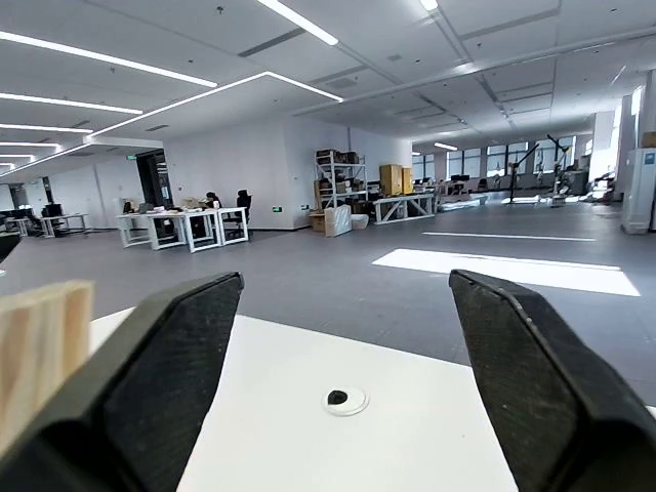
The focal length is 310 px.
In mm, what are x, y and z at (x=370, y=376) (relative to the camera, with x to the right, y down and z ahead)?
(41, 160, 432)

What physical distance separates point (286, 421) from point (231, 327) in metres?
0.318

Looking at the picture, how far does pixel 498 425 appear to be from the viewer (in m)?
0.075

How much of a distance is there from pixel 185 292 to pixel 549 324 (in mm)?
79

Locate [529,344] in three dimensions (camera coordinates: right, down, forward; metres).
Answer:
(0.037, 0.016, 0.062)

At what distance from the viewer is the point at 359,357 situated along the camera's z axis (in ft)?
1.578

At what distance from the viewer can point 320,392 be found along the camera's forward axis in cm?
40.9

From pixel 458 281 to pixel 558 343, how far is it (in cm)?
3.9

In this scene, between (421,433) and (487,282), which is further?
(421,433)

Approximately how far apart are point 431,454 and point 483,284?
11.50 inches

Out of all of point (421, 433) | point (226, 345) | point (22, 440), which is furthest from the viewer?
point (421, 433)

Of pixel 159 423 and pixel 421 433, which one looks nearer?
pixel 159 423

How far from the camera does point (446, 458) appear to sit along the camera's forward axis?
297mm

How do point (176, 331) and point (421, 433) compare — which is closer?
point (176, 331)

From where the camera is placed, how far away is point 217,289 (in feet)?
0.277

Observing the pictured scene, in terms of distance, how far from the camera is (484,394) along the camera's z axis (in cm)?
8.2

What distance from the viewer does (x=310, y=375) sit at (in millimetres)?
444

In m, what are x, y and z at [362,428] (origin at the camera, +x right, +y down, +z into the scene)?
(0.024, 0.184, 0.342)

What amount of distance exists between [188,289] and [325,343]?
1.554 feet

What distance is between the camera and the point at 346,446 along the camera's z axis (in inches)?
12.65

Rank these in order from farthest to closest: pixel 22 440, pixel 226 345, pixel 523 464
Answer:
pixel 226 345 → pixel 523 464 → pixel 22 440

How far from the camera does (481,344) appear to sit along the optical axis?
0.081 metres

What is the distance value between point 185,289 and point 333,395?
36.5cm
